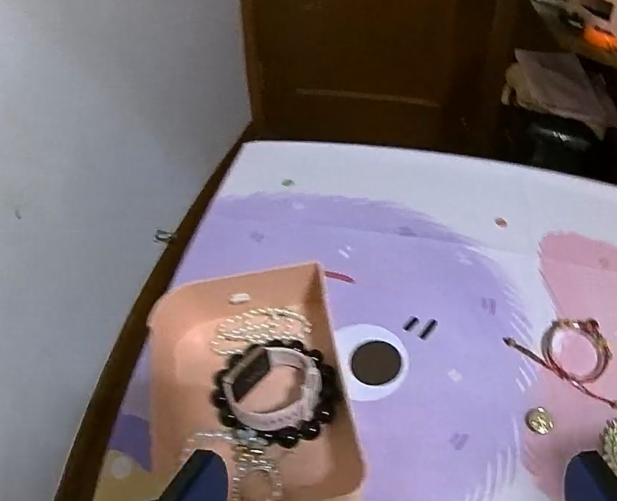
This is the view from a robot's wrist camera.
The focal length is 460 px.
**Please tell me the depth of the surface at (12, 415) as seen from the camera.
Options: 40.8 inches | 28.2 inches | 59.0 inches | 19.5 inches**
28.2 inches

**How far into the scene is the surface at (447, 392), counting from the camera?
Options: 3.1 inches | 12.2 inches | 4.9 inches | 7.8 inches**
12.2 inches

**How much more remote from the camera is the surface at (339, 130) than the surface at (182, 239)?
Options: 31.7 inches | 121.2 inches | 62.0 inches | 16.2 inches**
16.2 inches

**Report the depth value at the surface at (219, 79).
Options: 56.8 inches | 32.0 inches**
56.8 inches

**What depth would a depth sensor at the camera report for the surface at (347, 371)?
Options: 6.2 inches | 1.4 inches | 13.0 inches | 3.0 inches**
13.0 inches

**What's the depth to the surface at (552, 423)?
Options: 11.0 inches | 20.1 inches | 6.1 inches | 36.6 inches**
11.0 inches

